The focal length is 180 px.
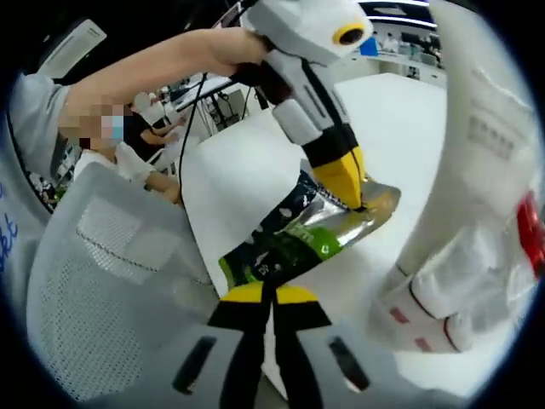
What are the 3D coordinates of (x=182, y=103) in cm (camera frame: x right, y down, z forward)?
(-23.5, -26.5, 37.9)

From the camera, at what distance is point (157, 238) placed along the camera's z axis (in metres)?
0.206

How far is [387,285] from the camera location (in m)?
0.119

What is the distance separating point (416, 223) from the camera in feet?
0.266

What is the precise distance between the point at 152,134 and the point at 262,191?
1.318 m

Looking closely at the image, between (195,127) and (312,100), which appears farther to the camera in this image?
(195,127)

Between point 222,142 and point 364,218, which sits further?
point 222,142

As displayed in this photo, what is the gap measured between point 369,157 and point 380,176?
0.148 feet

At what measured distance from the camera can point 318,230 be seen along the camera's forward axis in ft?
0.408

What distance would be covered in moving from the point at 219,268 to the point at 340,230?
0.429ft

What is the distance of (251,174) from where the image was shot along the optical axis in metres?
0.274

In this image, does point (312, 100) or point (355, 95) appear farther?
point (355, 95)

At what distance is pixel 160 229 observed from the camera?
21.6 cm

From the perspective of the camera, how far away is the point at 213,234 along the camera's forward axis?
212 millimetres

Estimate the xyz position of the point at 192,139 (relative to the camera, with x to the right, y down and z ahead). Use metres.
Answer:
(-0.657, -0.532, 1.315)

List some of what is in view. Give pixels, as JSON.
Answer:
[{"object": "mesh chair", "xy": [102, 298]}]

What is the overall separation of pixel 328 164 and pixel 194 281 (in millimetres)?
184

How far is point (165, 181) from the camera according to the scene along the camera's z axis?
674 millimetres
